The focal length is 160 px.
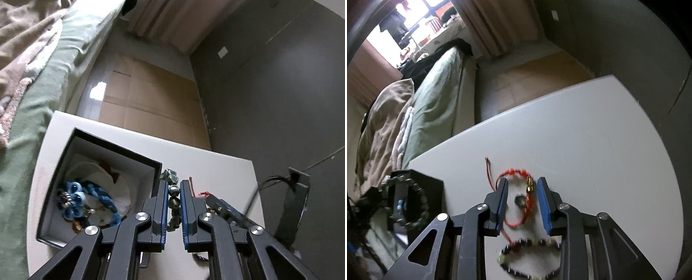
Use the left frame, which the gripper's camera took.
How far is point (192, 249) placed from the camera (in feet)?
0.22

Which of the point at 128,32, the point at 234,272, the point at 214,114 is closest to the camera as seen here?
the point at 234,272

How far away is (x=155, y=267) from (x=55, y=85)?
321 mm

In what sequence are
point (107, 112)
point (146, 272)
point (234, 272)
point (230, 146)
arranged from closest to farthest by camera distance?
point (234, 272) → point (146, 272) → point (107, 112) → point (230, 146)

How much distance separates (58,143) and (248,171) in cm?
38.1

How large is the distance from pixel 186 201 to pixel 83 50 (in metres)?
0.43

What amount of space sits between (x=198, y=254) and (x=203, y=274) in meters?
0.04

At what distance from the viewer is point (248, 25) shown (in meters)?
0.87

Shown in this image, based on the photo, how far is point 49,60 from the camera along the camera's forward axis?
217 mm

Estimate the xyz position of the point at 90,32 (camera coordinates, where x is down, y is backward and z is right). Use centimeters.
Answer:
(-29.7, -33.5, -22.6)

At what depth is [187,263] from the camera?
0.18m

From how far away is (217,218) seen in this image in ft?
0.25

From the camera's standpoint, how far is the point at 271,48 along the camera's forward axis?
70.2cm

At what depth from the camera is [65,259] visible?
43 millimetres

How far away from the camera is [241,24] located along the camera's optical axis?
93.0cm

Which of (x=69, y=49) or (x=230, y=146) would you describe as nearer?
(x=69, y=49)

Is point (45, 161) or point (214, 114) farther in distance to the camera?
point (214, 114)

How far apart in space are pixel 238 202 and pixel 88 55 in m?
0.60

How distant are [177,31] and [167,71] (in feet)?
1.48

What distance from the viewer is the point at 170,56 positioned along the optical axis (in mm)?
1334

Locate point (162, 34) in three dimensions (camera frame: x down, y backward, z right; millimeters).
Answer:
(-941, -1227, -89)

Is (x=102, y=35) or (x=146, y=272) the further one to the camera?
(x=102, y=35)

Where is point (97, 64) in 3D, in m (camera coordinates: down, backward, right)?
(-0.473, -0.857, -0.462)
